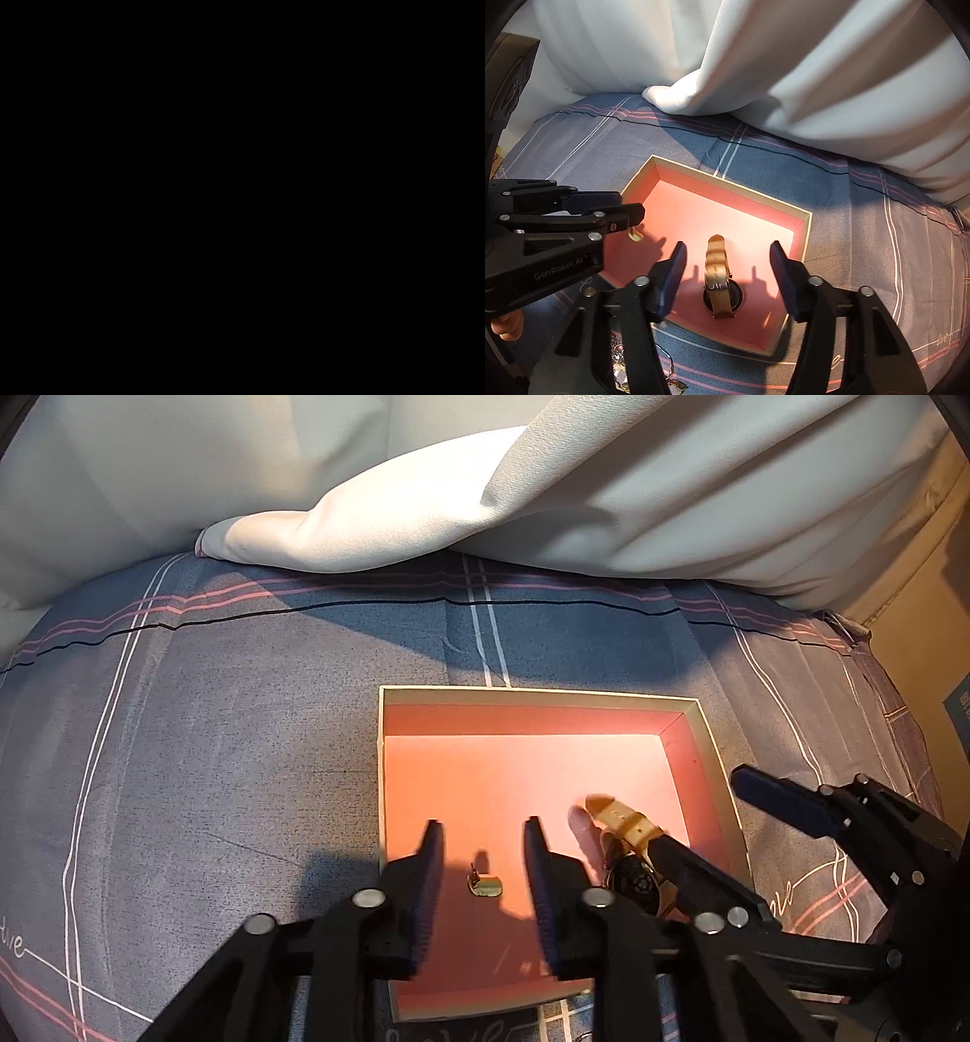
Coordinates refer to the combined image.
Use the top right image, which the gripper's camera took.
Query: How much extra distance from the camera does the point at [754, 105] have compared with the watch near [719, 282]? Answer in meters. Number only.
Result: 0.106
Query: At what distance from the camera does the point at [811, 152] appear? Answer in meters. Number only.
Result: 0.296
Query: Report the depth value at the point at [804, 182]. Answer in meters. Number only.
Result: 0.265
Query: How much further away from here is the point at [699, 124] than the point at [853, 277]? Answer in meters. Number only.
Result: 0.150
Query: Determine whether the point at [616, 62] or the point at [693, 188] is closer to the camera.
Result: point at [693, 188]
